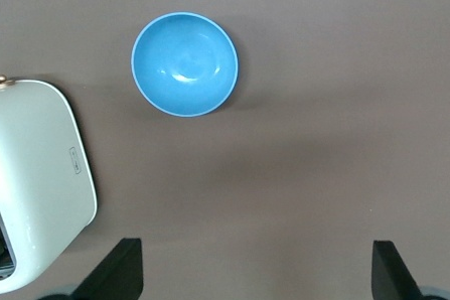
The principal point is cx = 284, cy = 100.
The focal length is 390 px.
from the fingertips to the toaster, what's the x, y, z offset in m? axes are x right, y up, z backward.
(-0.272, -0.037, -0.259)
